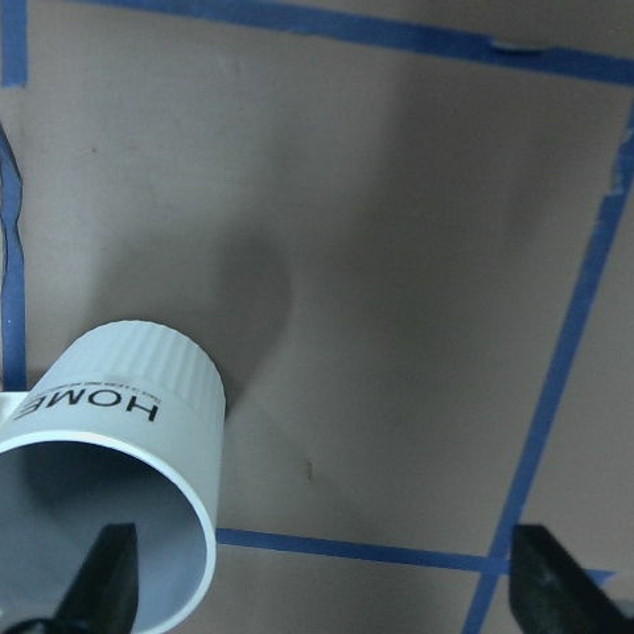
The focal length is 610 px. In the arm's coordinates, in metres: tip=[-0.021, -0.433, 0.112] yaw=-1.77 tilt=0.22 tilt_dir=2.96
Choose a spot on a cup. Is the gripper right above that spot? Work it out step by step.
Cup: at (114, 439)
Spot straight below the gripper: (299, 361)
Offset right in the picture ≈ -0.057 m
Offset up in the picture ≈ 0.018 m (measured in the arm's xy plane; from this camera angle, the point appears below the landing spot)
Picture right, in the arm's axes = (cos(yaw), sin(yaw)) = (cos(-1.77), sin(-1.77)) = (-0.198, -0.980)
Picture up, in the arm's axes = (-sin(yaw), cos(yaw)) = (0.980, -0.198)
Move = offset right * picture right + offset up * picture up = -0.057 * (-0.198, -0.980) + 0.018 * (0.980, -0.198) = (0.029, 0.052) m
Target = tip + move = (-0.021, -0.433) + (0.029, 0.052) = (0.008, -0.381) m
Length of the move = sqrt(0.029^2 + 0.052^2) = 0.060 m
Lined up (within 0.02 m)? 0.060 >= 0.02, so no
